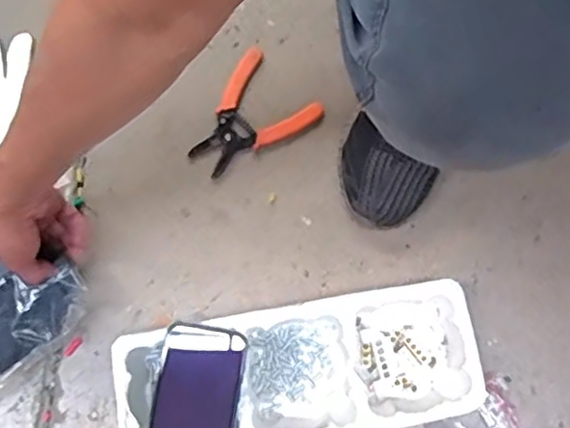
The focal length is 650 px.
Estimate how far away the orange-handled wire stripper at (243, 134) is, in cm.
74.4
